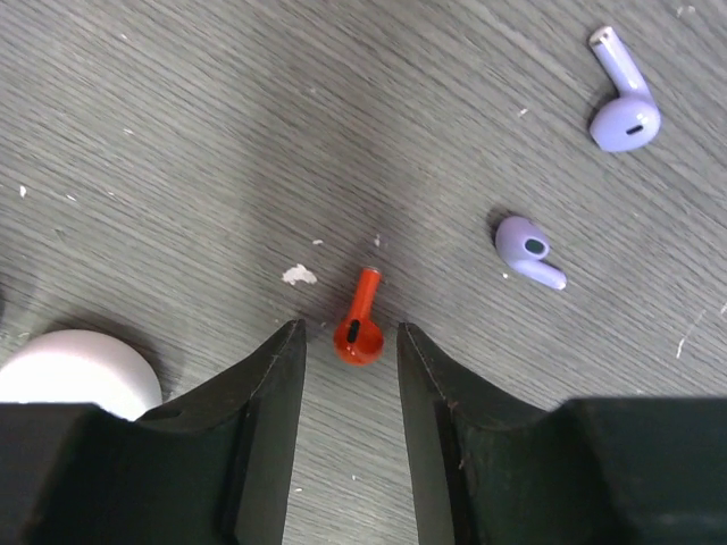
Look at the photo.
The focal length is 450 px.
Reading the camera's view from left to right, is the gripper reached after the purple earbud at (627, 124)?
no
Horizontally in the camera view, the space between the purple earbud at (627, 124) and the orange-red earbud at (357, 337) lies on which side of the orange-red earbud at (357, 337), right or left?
right
